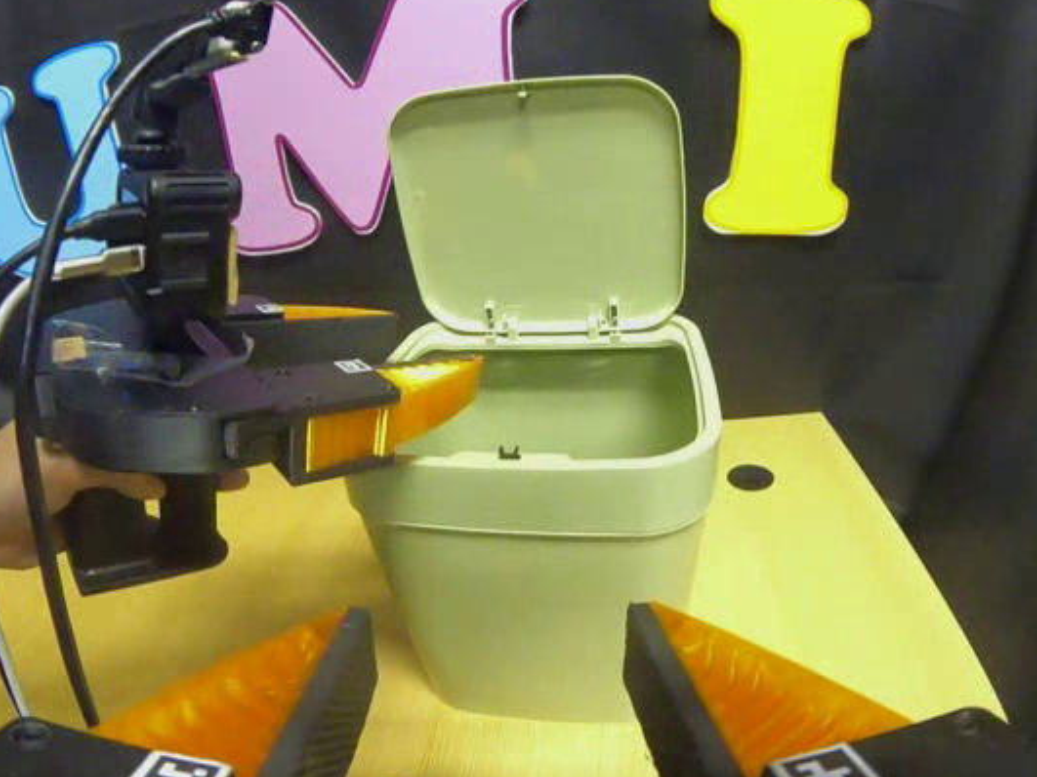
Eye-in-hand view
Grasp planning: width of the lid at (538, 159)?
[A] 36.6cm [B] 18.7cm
B
